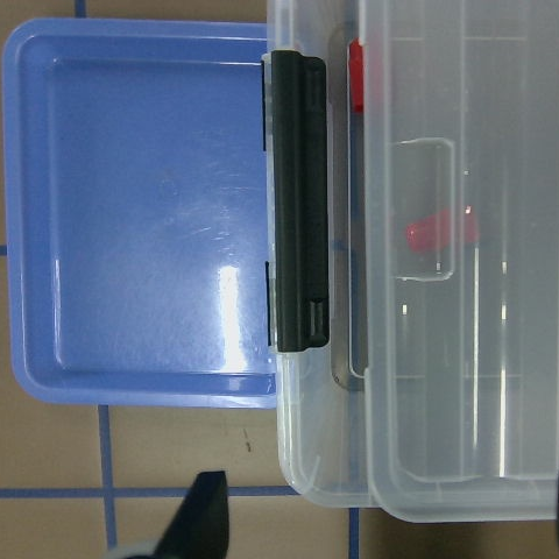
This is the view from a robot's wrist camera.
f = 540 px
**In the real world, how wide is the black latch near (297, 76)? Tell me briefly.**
Around 0.031 m, I'd say.

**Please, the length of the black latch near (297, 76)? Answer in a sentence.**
I'd put the black latch near (297, 76) at 0.175 m.

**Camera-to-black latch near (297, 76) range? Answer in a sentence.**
It's about 0.315 m away.

